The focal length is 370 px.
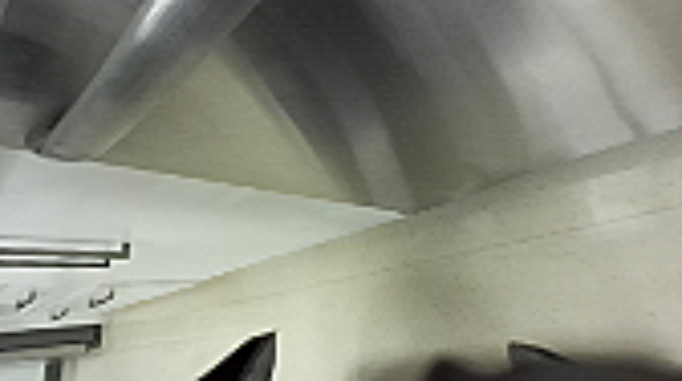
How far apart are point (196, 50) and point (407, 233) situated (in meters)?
0.819

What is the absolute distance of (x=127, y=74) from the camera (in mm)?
173

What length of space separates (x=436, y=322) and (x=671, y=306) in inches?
16.60

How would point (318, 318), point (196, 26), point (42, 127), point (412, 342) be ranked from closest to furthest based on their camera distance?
point (196, 26)
point (42, 127)
point (412, 342)
point (318, 318)

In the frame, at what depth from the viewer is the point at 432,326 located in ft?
2.793

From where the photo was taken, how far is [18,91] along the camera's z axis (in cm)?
24.0

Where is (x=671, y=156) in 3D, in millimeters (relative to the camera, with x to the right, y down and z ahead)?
(569, -59, 626)

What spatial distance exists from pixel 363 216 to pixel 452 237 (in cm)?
22.8

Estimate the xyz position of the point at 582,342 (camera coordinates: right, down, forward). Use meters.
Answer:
(0.444, 0.280, 0.670)

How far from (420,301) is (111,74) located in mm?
833

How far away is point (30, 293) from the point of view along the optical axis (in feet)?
3.920

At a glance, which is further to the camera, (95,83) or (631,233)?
(631,233)

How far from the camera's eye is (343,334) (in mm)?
1020

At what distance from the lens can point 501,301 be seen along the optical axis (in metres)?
0.766

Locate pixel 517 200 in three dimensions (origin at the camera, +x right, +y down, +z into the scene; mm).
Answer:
(374, 22, 773)

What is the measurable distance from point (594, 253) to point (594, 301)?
0.088m

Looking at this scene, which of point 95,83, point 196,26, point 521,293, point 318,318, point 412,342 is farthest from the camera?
point 318,318

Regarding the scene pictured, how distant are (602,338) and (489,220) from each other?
28.7 cm

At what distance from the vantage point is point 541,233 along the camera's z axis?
73.6cm

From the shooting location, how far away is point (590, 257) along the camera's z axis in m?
0.681

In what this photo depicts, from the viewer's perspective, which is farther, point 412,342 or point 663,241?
point 412,342

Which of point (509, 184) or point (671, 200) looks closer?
point (671, 200)

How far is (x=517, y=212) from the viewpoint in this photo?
0.769m
